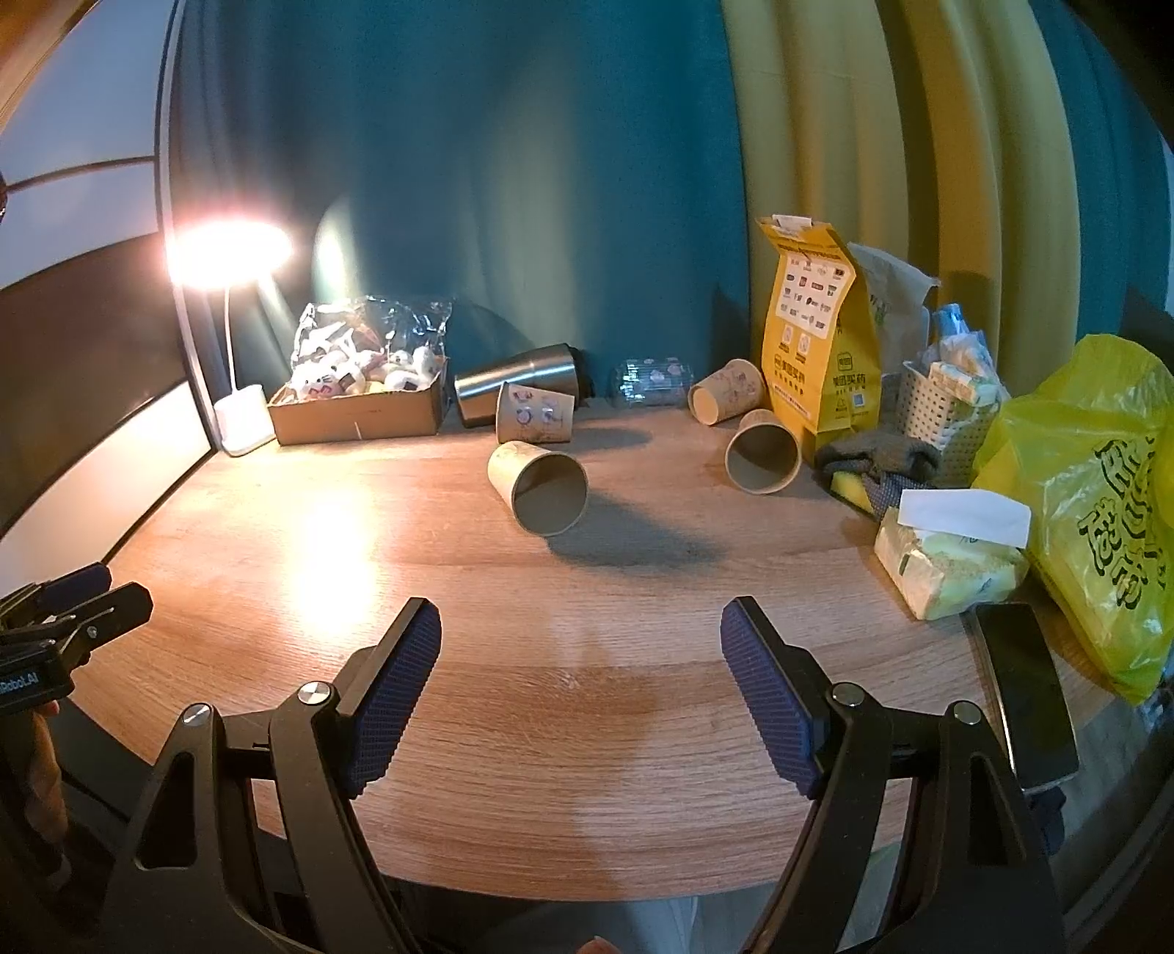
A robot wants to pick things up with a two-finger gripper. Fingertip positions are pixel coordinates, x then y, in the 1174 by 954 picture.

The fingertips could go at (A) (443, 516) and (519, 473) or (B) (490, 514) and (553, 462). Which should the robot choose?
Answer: B

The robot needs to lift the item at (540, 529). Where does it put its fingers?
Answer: [[484, 492], [589, 473]]

